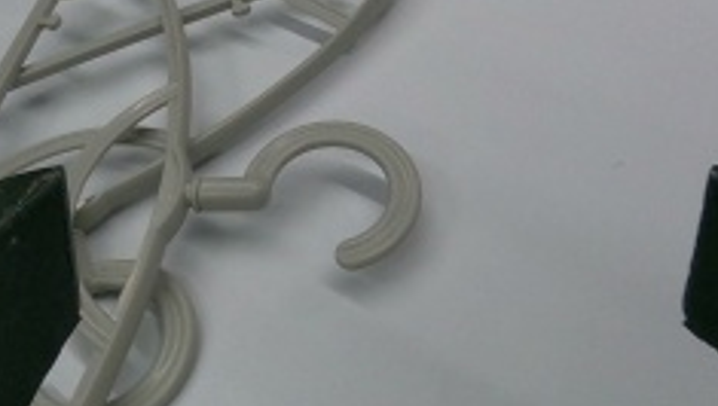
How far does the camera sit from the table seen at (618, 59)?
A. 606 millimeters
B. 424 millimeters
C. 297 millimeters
C
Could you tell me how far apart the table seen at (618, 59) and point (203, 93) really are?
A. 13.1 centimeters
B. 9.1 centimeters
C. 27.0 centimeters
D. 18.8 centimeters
D
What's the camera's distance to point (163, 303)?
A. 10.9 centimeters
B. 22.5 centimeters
B
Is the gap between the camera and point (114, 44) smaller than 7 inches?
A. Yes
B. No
B
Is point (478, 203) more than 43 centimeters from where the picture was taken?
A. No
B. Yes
A
